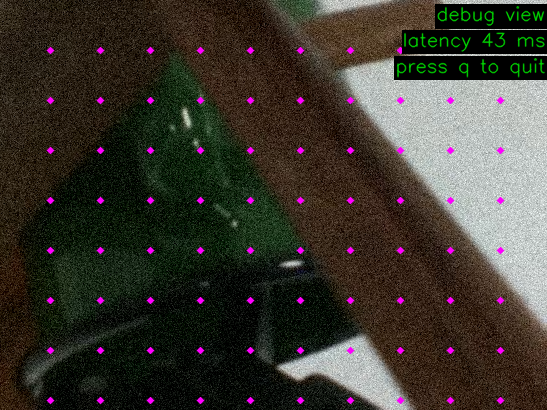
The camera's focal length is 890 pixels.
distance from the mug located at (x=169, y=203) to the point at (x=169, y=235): 0.6 cm
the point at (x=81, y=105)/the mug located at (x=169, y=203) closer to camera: The point at (x=81, y=105)
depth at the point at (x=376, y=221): 5.7 cm
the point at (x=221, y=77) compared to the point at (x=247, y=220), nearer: The point at (x=221, y=77)
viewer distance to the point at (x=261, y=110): 6.6 cm
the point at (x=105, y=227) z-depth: 15.6 cm
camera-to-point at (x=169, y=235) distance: 15.1 cm
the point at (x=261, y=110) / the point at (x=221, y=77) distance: 0.6 cm
